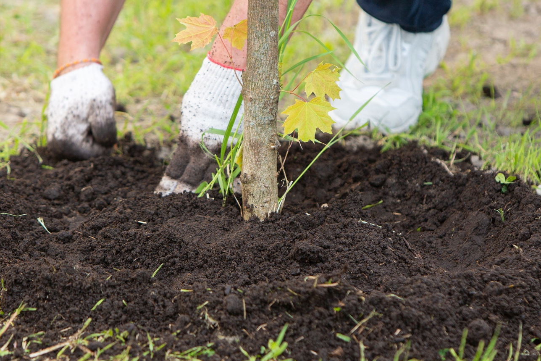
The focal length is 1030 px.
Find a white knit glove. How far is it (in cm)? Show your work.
Position in the image: (196, 127)
Edge pixels: (177, 193), (224, 67)
Size in pixels = √((224 - 177)² + (193 - 67)²) = 134 px
Physical size ≈ 14.5 cm
Depth = focal length × physical size / size in pixels = 1030 × 14.5 / 134 = 111.5 cm
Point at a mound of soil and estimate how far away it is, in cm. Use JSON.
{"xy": [290, 262], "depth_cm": 102.6}
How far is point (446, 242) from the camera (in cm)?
110.2
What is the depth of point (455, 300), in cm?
98.4
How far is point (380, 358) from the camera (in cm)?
94.7
